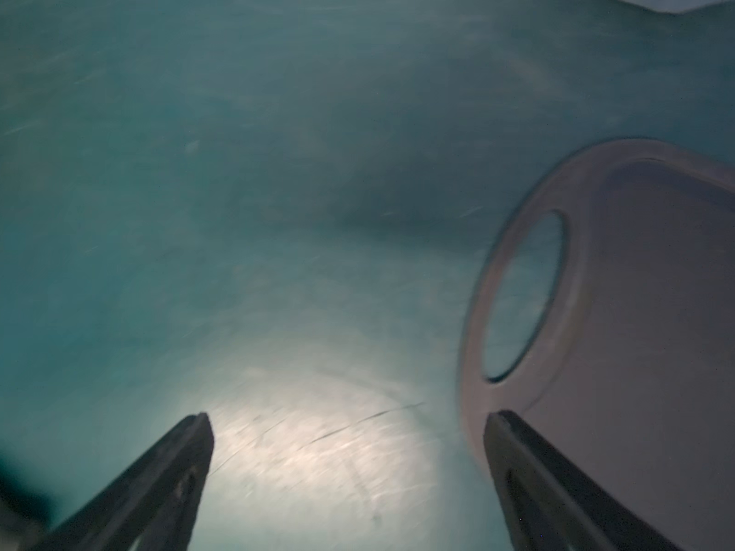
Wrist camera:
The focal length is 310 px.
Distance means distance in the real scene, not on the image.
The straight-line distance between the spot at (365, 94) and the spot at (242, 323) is 14.9 centimetres.
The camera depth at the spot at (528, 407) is 18.9 centimetres.
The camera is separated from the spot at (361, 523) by 18.7 centimetres.
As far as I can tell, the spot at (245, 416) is 18.5 centimetres from the camera.
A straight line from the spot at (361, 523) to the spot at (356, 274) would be 13.9 centimetres long.
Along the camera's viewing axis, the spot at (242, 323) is 18.3 centimetres out.
